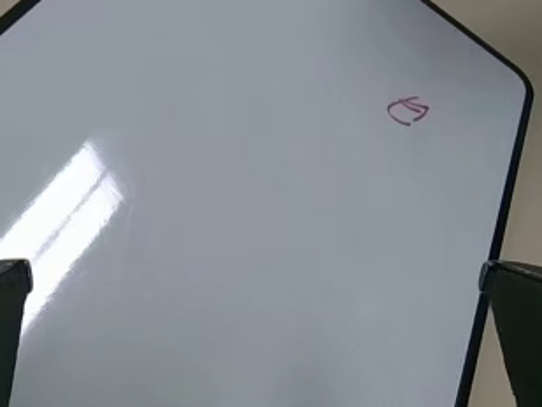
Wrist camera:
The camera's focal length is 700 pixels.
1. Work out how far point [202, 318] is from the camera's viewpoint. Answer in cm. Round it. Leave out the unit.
19
